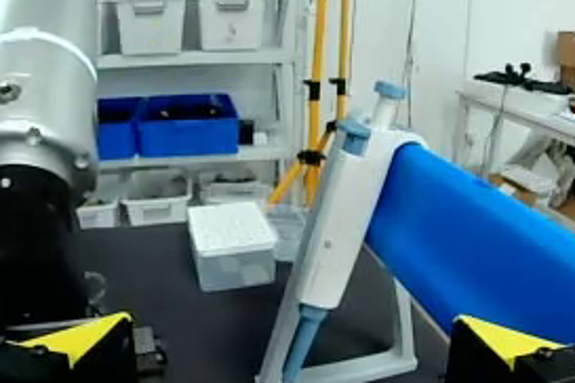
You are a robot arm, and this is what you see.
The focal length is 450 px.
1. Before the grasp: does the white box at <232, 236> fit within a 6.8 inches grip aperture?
yep
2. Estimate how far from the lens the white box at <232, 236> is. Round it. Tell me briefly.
Seen from the camera, the white box at <232, 236> lies at a depth of 22 inches.
